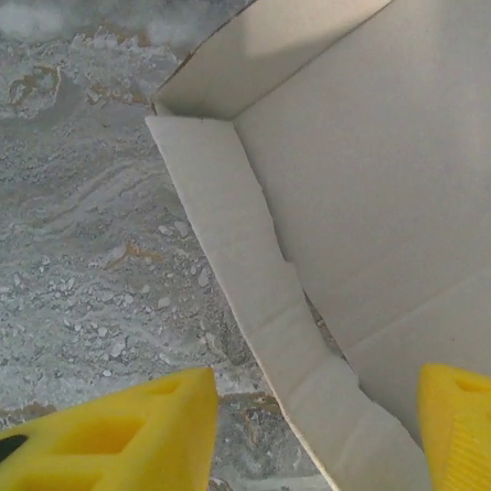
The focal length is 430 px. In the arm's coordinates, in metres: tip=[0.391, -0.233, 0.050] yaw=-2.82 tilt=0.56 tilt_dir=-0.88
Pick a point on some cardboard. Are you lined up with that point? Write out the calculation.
Cardboard: at (440, 170)
Going straight down, the gripper lands at: (328, 370)
Error right in the image ≈ 0.029 m
Error up in the image ≈ 0.052 m
Image right, in the arm's axes = (cos(yaw), sin(yaw)) = (cos(-2.82), sin(-2.82)) = (-0.949, -0.316)
Image up, in the arm's axes = (-sin(yaw), cos(yaw)) = (0.316, -0.949)
Move = error right × image right + error up × image up = 0.029 × (-0.949, -0.316) + 0.052 × (0.316, -0.949) = (-0.011, -0.059) m
Goal = tip + move = (0.391, -0.233) + (-0.011, -0.059) = (0.380, -0.292) m
Length of the move = √((-0.011)² + (-0.059)²) = 0.060 m
Lined up (within 0.02 m)? 0.060 ≥ 0.02, so no
